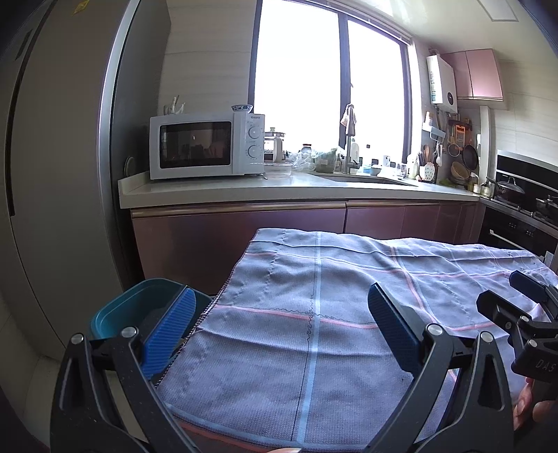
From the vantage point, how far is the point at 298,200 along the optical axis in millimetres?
679

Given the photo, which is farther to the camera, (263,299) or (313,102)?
(313,102)

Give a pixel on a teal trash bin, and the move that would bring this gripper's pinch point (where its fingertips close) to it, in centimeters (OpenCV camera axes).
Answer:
(133,307), offset (-28.8, 12.6, 18.7)

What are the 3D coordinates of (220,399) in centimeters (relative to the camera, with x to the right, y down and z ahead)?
(-5.1, 14.7, 12.9)

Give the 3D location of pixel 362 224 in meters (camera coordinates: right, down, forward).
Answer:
(0.312, 0.002, 0.784)

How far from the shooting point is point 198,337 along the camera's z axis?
19.1 cm

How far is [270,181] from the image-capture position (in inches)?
28.90

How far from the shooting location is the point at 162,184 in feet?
2.186

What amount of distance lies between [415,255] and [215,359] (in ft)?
1.341

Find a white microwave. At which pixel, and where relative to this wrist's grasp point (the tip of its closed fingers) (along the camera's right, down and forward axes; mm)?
(206, 146), offset (-276, -319, 584)

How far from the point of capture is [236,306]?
24.9cm

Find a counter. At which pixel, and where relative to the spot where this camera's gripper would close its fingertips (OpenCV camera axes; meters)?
(279, 192), offset (-0.006, -0.133, 0.515)

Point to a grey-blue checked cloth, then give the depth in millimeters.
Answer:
(331, 314), 242 millimeters

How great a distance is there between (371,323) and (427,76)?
7.265 feet

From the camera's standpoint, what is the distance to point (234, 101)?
3.306 ft

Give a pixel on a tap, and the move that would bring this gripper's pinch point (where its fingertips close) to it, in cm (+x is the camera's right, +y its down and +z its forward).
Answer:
[349,153], offset (41.4, -46.8, 108.7)

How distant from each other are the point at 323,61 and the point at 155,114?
1160 millimetres

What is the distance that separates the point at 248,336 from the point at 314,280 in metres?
0.141

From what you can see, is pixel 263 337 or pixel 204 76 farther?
pixel 204 76

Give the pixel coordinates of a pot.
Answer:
(516, 195)

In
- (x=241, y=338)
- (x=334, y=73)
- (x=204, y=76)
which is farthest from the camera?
(x=334, y=73)

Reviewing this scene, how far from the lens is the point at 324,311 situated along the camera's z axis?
0.248 metres

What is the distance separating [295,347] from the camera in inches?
7.68
